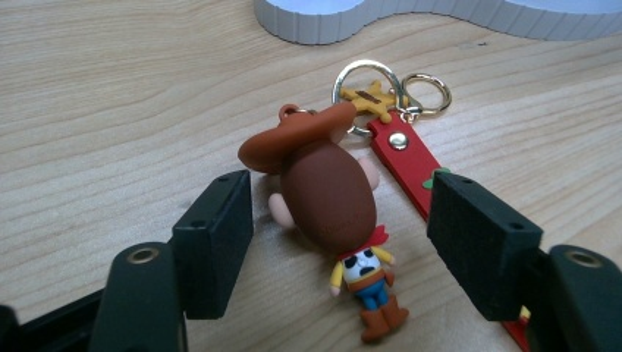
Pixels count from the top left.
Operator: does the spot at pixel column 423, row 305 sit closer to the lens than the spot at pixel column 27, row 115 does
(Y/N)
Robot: Y.
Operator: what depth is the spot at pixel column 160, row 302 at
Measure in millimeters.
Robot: 50
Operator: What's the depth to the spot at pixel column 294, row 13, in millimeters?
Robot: 142
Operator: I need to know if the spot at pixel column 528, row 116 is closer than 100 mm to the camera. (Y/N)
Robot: N.
